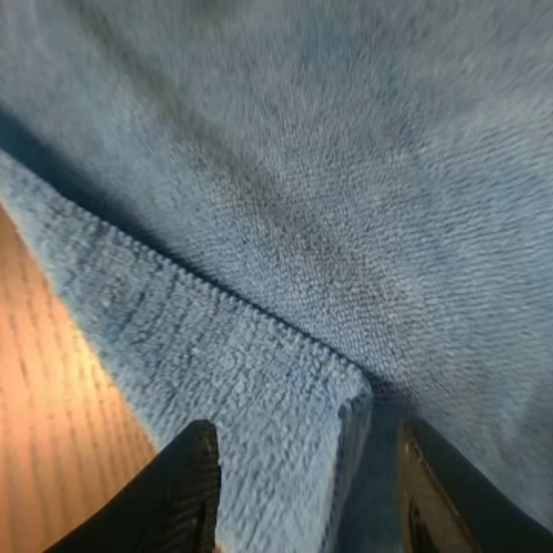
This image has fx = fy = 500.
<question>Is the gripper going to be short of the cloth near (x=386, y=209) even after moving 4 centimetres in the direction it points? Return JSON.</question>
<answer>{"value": true}</answer>
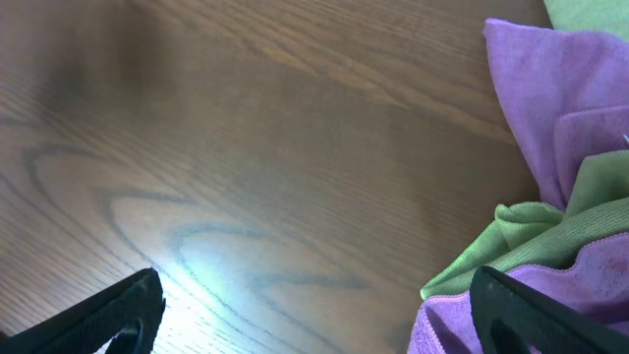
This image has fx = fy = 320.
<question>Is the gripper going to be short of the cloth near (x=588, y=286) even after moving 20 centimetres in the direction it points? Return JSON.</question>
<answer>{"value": false}</answer>
